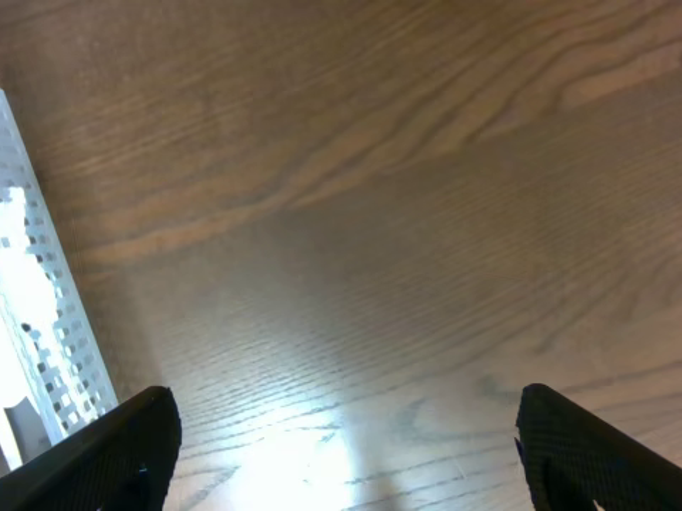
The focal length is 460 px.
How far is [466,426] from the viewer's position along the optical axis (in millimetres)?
378

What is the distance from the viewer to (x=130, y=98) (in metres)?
0.34

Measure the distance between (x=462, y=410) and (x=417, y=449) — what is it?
0.05 metres

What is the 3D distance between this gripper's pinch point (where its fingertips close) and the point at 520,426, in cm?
3.8

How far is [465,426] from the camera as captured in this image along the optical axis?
37.8cm

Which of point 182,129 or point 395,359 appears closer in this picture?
point 182,129

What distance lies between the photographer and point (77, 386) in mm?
320

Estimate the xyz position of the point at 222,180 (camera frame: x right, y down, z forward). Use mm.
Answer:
(-91, -57, 352)

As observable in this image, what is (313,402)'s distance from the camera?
37.2 cm

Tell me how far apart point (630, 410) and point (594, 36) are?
0.990 feet

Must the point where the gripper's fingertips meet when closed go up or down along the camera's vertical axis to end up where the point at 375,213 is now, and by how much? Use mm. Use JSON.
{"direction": "up", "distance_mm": 67}

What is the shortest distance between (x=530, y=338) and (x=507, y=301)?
0.04 metres

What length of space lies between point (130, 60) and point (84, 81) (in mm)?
38

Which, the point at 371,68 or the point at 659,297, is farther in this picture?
the point at 659,297

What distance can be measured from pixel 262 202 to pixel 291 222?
27 millimetres

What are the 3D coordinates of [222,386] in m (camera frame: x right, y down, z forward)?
(-0.095, 0.105, 0.369)

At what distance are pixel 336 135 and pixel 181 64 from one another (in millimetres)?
127

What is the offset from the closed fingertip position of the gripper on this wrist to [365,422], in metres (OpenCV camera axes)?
(0.021, 0.101, 0.280)

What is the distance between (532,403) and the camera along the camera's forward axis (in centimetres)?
8.9

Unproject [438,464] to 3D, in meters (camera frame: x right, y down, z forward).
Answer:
(0.080, 0.173, 0.380)

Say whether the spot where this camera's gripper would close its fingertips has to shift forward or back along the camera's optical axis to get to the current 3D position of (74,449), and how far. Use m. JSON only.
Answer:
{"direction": "back", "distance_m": 0.029}

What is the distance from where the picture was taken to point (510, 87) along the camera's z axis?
0.35 metres

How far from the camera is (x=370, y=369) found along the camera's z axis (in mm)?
370

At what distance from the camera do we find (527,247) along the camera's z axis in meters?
0.36
